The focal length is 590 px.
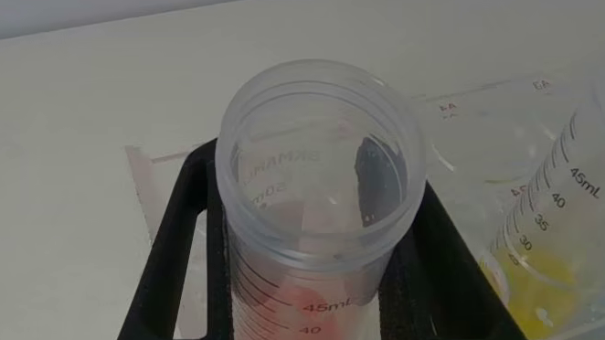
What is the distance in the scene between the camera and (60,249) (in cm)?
22.9

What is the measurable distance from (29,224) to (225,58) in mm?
137

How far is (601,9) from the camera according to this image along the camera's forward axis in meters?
0.387

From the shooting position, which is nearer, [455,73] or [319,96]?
[319,96]

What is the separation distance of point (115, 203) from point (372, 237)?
0.593 feet

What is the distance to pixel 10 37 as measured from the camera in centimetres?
31.1

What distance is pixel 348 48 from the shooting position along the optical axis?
334 mm

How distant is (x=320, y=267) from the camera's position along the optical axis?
93 mm

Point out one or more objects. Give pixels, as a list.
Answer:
- yellow tube (537, 282)

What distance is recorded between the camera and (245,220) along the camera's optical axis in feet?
0.302

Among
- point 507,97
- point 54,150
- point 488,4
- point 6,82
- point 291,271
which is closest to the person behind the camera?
point 291,271

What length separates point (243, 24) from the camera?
1.117 feet

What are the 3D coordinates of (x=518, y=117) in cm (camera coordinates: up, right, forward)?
(2.6, 10.8, 30.9)

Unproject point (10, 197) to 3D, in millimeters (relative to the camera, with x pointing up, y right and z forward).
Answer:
(-12, -126, 242)

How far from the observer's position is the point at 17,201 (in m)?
0.241

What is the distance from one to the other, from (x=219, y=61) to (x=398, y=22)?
0.112 meters

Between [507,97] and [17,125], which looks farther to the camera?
[507,97]
